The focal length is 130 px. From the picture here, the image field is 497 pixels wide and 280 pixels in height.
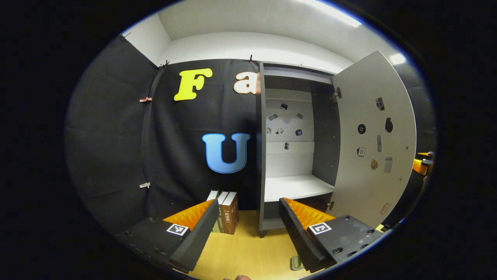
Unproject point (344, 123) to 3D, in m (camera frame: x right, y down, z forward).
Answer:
(0.428, -0.091, 0.419)

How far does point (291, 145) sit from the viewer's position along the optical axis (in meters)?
0.730

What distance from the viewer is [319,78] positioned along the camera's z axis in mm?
475

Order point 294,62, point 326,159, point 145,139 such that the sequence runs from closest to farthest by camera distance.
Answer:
point 326,159
point 145,139
point 294,62

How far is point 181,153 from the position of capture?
2.547 feet

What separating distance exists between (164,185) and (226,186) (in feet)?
1.584

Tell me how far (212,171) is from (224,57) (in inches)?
42.57

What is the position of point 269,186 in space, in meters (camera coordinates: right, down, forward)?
(0.112, 0.252, 0.573)

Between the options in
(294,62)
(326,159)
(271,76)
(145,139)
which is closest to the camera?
(271,76)

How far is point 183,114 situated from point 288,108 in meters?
0.721

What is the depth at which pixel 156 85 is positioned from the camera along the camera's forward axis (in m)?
0.708

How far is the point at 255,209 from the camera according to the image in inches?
33.61

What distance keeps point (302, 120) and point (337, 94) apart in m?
0.324

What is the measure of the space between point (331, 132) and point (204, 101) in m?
0.841

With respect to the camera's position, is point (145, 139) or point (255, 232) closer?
point (255, 232)

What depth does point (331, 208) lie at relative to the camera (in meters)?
0.417

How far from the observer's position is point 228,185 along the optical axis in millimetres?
838

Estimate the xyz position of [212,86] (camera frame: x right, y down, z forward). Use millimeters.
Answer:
(-263, -467, 818)

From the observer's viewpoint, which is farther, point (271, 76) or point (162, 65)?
point (162, 65)

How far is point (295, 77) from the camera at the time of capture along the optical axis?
482mm

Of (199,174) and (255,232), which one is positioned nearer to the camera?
(255,232)

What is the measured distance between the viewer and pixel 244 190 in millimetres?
846

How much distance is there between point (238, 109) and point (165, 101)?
1.875ft
